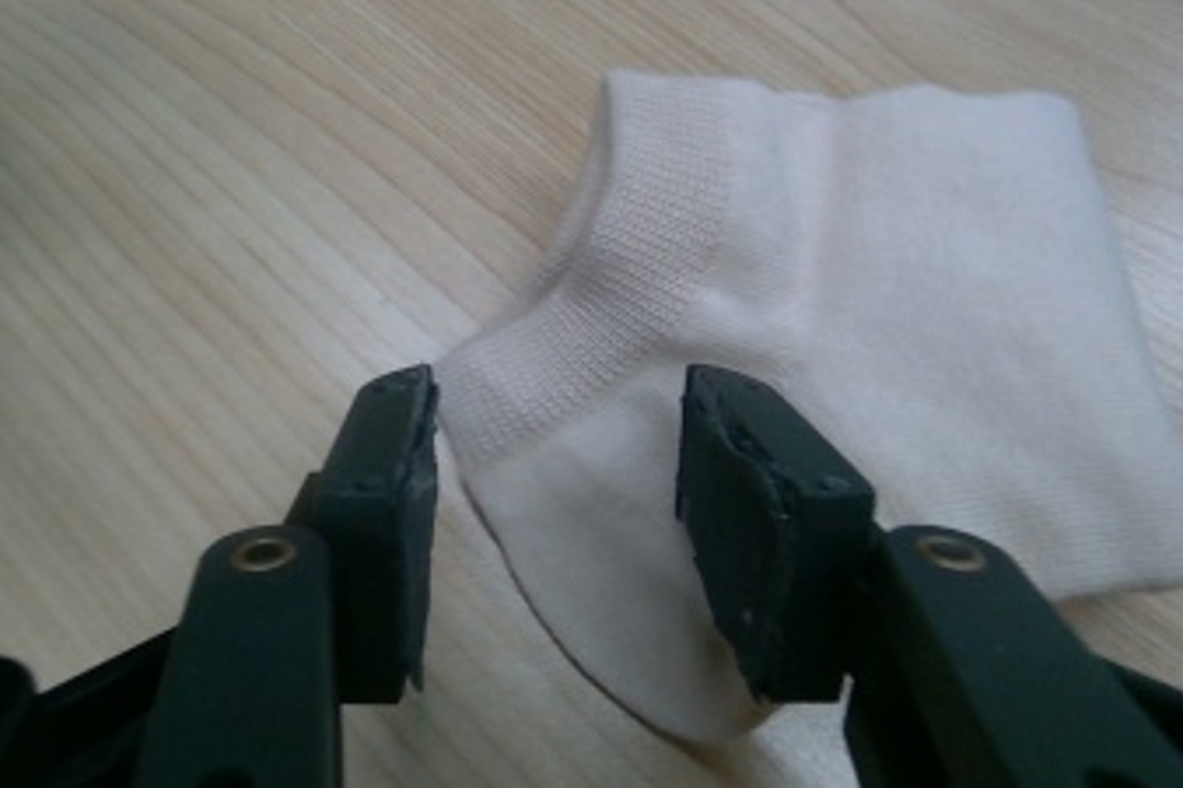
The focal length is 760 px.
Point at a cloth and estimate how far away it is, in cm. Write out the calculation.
Position in the image: (848, 246)
Edges: (458, 474), (1118, 262)
Size in pixels = sqrt((1118 - 458)^2 + (474 - 262)^2) = 693 px
Actual size ≈ 10.2 cm
Distance from the camera = focal length * actual size / size in pixels = 760 * 10.2 / 693 = 11.2 cm
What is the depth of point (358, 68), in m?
0.16
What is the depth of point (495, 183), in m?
0.14
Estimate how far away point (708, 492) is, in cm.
8.3
